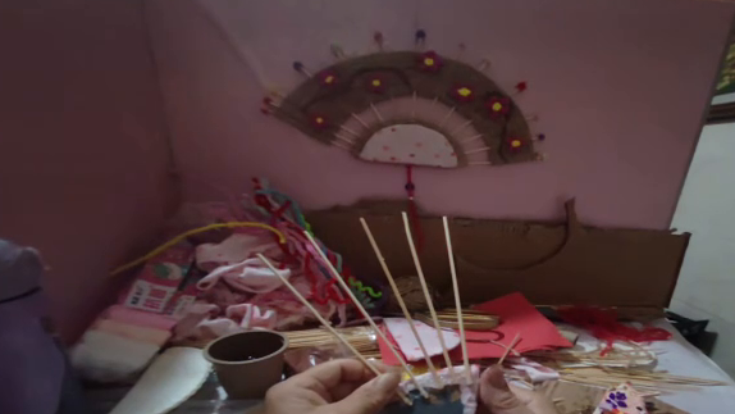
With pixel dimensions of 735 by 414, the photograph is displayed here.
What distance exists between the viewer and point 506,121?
1.935 feet

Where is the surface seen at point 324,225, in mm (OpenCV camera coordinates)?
(-60, 42, 649)

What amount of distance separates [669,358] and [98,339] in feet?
2.143

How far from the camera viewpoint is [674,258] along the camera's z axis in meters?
0.601

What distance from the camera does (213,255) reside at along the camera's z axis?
0.539m

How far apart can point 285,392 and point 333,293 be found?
307 millimetres

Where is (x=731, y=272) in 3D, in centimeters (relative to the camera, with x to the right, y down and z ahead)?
(136.7, 30.2, 125.5)

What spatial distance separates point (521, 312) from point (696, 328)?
1.427 m

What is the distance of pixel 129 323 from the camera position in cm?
44.8

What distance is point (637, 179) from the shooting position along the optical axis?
58.8 cm

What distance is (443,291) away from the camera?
24.70 inches

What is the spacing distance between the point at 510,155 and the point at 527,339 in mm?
355

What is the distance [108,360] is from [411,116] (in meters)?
0.514

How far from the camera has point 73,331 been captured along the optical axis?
41.3 centimetres

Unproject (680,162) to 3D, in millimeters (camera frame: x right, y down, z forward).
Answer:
(495, -98, 584)

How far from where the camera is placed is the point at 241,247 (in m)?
0.566

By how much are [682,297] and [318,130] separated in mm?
1772

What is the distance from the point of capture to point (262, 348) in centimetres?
40.8
